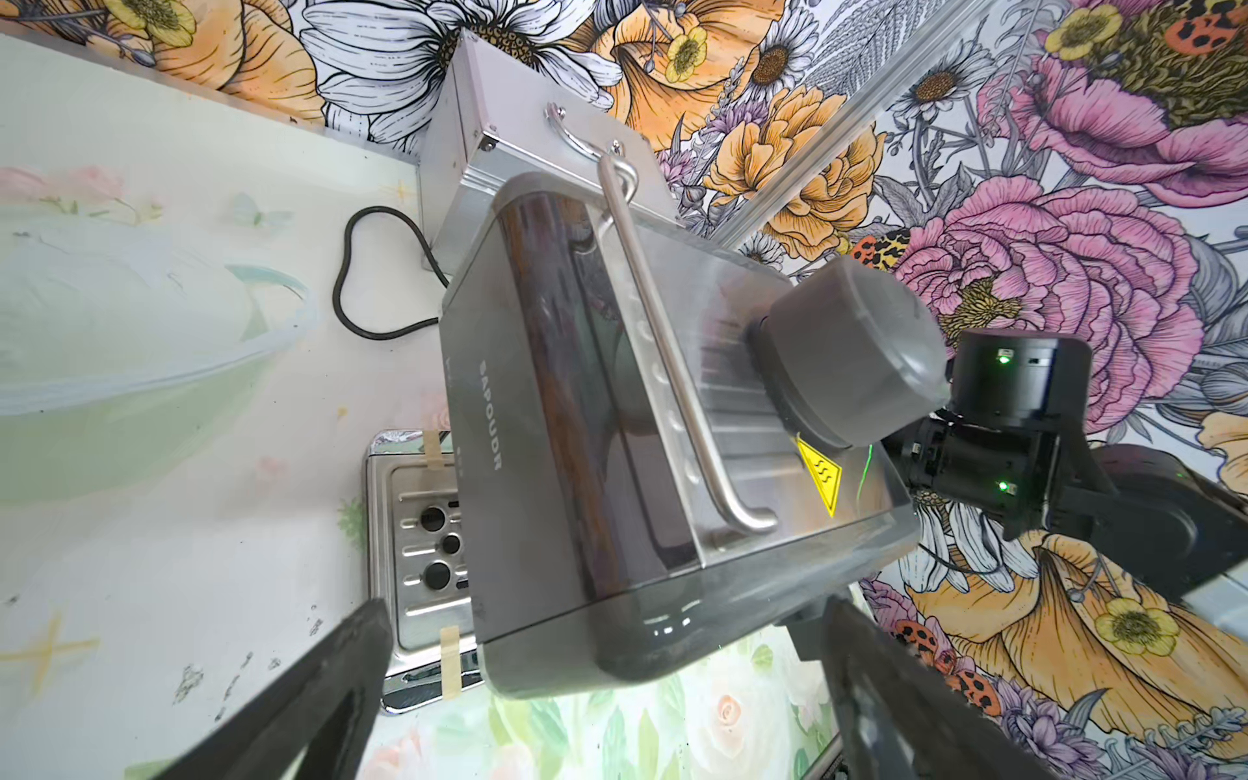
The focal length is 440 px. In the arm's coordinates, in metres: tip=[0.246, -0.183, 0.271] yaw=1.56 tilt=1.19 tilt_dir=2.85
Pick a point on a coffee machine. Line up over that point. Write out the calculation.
Coffee machine: pixel (608, 472)
Going straight down, the gripper lands at: (508, 652)
Gap right in the picture ≈ 0.005 m
Gap up in the picture ≈ 0.038 m
Picture right, in the arm's axes = (cos(yaw), sin(yaw)) = (cos(1.56), sin(1.56)) = (0.011, 1.000)
Picture up, in the arm's axes = (-sin(yaw), cos(yaw)) = (-1.000, 0.011)
Move = gap right × picture right + gap up × picture up = 0.005 × (0.011, 1.000) + 0.038 × (-1.000, 0.011) = (-0.038, 0.005) m
Goal = tip + move = (0.246, -0.183) + (-0.038, 0.005) = (0.208, -0.178) m
Distance to move = √((-0.038)² + 0.005²) = 0.038 m
Lined up before the move (within 0.02 m)? 0.038 ≥ 0.02, so no
